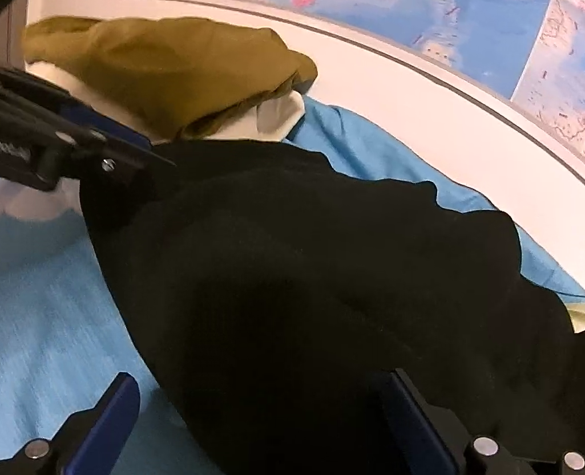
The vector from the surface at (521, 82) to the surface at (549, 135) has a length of 59 mm.
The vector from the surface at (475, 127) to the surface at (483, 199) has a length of 78 mm.
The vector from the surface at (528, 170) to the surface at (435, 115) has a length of 120 mm.
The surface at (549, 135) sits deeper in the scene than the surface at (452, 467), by 215 mm.
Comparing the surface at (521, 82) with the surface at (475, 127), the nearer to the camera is the surface at (521, 82).
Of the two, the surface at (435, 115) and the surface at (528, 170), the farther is the surface at (435, 115).
